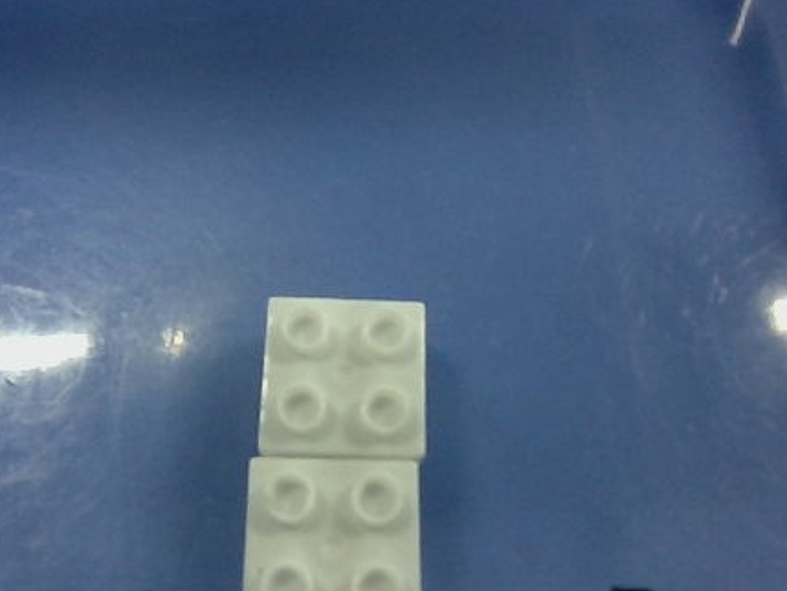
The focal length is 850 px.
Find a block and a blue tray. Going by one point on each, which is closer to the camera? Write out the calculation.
Block: at (332, 529), depth ≈ 15.6 cm
Blue tray: at (79, 116), depth ≈ 21.4 cm
Depths: 15.6 < 21.4
Answer: block
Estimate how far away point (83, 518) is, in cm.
17.6
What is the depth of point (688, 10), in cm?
22.7
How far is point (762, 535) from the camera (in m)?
0.175
